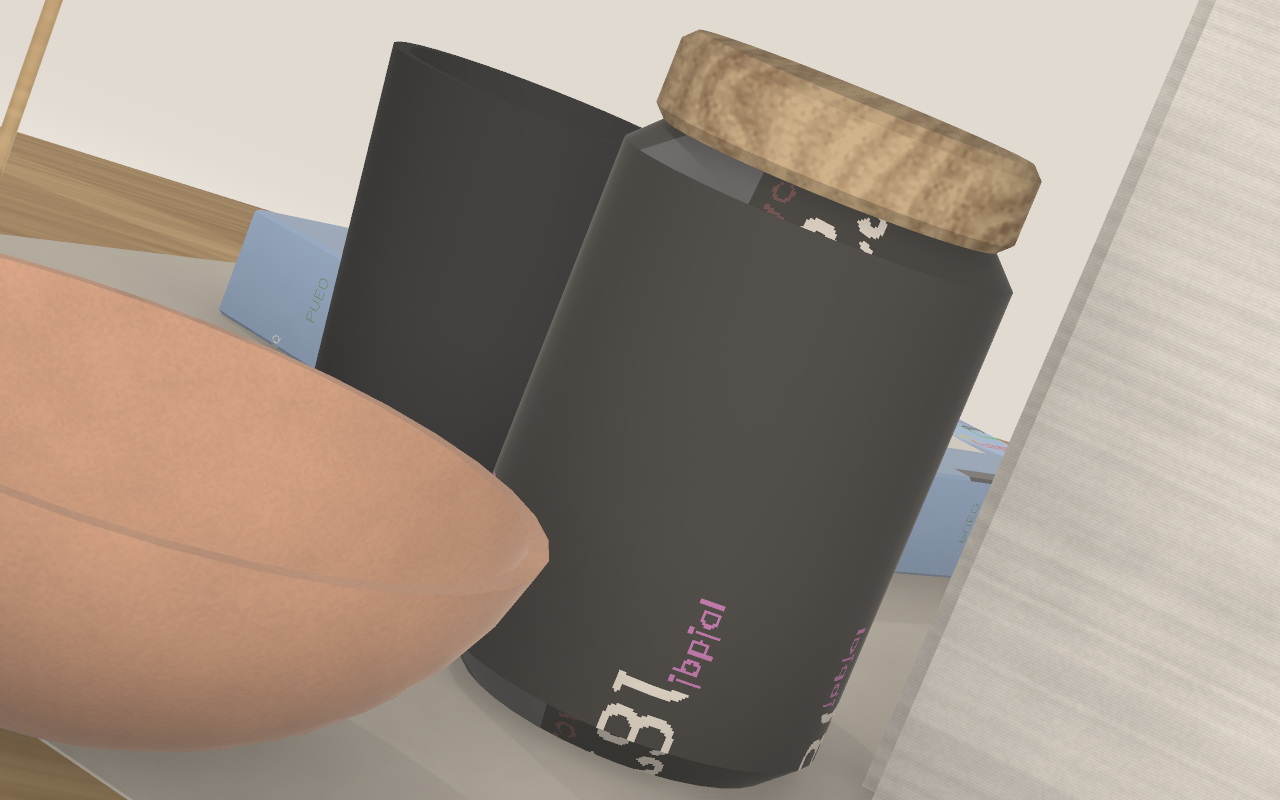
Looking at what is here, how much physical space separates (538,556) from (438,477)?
43 millimetres

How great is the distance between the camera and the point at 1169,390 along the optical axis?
428 millimetres

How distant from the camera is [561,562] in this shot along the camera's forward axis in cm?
40.9

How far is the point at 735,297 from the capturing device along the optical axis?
0.397m

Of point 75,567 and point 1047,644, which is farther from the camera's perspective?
point 1047,644

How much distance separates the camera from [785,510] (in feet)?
1.321

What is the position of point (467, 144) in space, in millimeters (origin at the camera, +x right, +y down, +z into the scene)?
(-32, -47, 487)

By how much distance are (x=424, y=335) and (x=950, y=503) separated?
0.183m

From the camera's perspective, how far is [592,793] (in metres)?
0.397

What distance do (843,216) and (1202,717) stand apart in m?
0.104

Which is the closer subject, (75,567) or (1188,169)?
(75,567)

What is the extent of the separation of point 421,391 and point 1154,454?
143 millimetres

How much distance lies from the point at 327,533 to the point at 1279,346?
0.153m

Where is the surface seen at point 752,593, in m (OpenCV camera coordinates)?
(0.017, 0.030, 0.405)

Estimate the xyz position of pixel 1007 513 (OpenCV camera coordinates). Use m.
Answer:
(0.061, 0.019, 0.438)

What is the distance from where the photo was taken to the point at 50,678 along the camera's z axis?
1.018 ft

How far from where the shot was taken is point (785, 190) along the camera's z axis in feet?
1.303

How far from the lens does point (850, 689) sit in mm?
512

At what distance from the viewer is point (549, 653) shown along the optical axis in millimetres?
410

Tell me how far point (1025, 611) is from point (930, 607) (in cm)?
17.2
